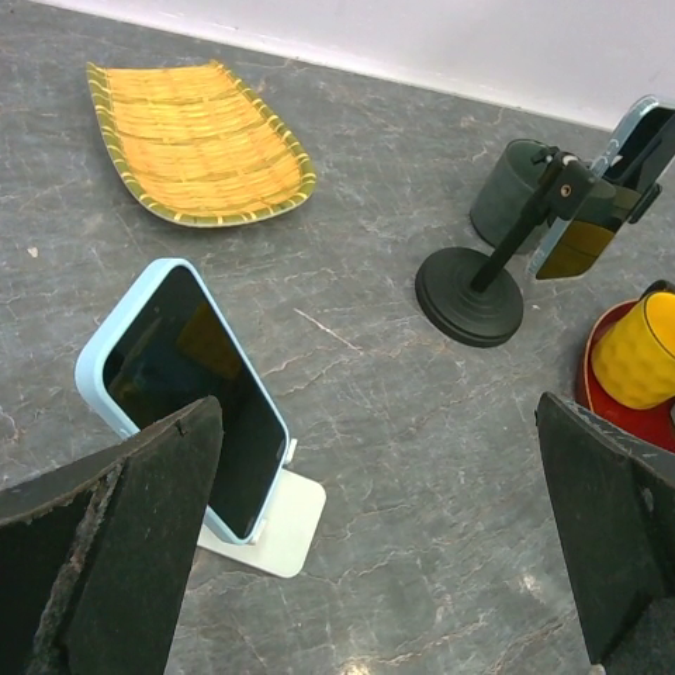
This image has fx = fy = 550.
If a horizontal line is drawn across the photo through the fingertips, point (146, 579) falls below it.
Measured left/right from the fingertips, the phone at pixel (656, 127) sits 17.7 centimeters right.
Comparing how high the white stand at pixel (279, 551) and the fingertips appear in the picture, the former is lower.
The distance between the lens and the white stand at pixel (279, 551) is 35.2 centimeters.
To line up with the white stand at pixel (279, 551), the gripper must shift left.
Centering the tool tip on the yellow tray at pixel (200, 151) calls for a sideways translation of 17.0 centimeters left.
